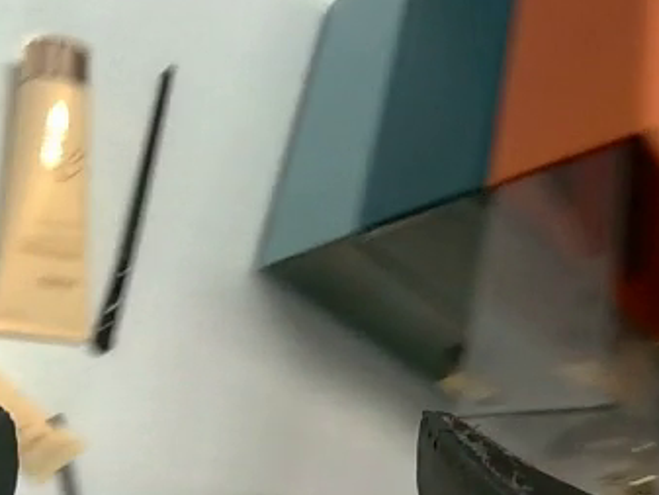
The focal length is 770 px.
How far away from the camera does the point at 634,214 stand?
0.369 metres

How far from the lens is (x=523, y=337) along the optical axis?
1.013ft

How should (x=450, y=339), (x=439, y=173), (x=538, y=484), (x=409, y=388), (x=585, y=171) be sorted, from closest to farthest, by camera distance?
(x=538, y=484)
(x=585, y=171)
(x=439, y=173)
(x=450, y=339)
(x=409, y=388)

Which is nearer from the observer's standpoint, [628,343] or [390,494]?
[628,343]

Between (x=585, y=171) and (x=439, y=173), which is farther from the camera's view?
(x=439, y=173)

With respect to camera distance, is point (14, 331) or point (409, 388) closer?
point (14, 331)

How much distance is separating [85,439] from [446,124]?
236 millimetres

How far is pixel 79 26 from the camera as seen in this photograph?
422 millimetres

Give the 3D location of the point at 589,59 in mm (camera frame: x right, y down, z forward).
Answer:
(109, -78, 352)

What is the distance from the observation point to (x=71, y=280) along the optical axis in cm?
36.4

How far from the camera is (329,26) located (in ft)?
1.826

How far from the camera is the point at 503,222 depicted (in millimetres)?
347

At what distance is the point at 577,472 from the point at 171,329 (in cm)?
21.9

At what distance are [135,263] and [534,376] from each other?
21.6 centimetres

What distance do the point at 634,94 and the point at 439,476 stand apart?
0.782ft

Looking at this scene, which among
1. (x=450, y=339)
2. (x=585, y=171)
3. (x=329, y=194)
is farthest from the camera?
(x=450, y=339)

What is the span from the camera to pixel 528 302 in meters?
0.319

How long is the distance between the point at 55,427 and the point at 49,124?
0.471ft

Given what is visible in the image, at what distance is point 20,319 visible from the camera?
346 millimetres

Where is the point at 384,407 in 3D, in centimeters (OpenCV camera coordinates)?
(3.7, 10.8, 51.6)

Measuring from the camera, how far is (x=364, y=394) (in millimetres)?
507

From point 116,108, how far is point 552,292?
0.820ft

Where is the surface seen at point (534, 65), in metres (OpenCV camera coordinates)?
(0.092, -0.082, 0.374)
